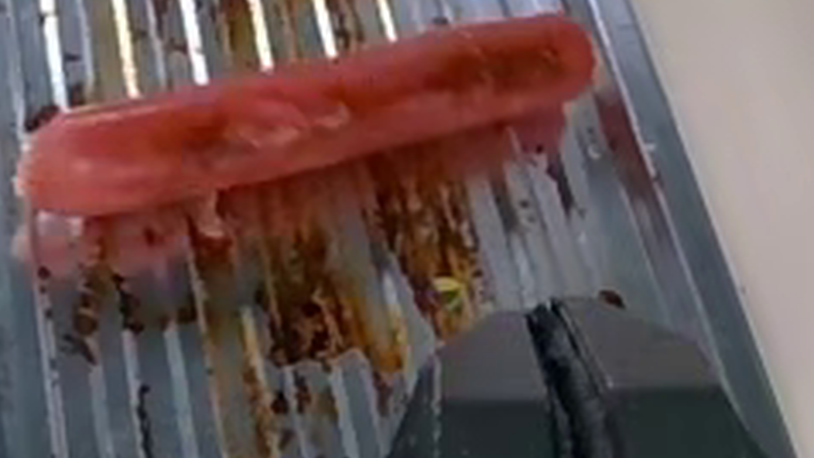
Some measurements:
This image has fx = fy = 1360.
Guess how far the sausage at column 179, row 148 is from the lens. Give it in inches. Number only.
9.1

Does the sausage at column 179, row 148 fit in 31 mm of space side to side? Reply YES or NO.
YES

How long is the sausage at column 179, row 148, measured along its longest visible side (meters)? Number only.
0.112

